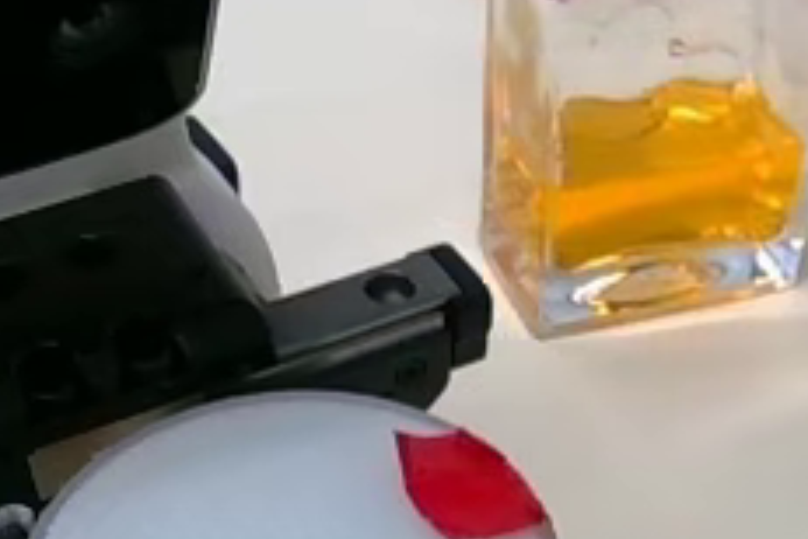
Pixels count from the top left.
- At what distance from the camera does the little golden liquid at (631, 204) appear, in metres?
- Approximately 0.402 m.
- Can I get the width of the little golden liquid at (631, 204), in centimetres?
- Approximately 9.3 cm.
